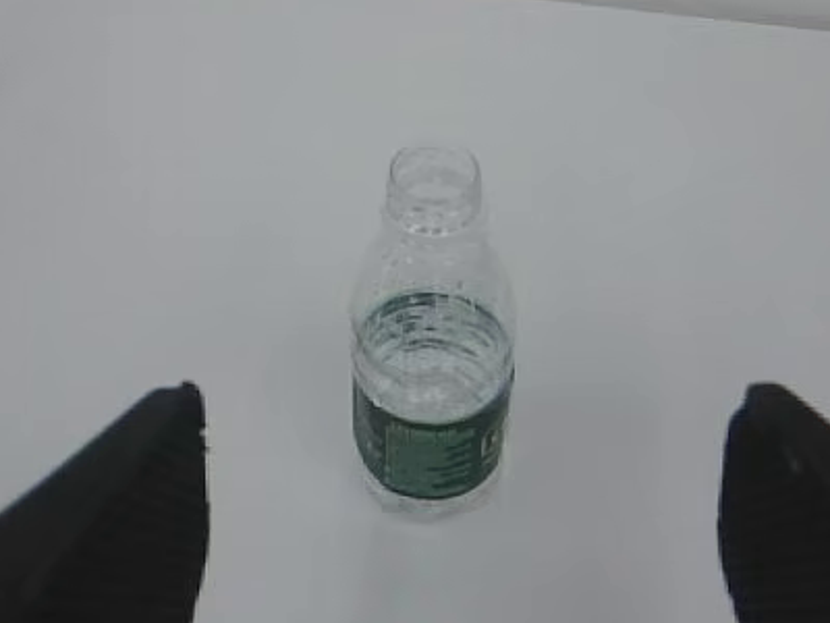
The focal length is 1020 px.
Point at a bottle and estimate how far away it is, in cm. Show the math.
Location: (430, 308)
Edges: (353, 331), (513, 331)
Size in pixels = 513 − 353 = 160 px
Physical size ≈ 5.7 cm
Distance from the camera = focal length × physical size ÷ size in pixels = 1020 × 5.7 ÷ 160 = 36.3 cm
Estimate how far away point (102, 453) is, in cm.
9.8
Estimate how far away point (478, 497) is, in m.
0.414
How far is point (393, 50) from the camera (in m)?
0.625
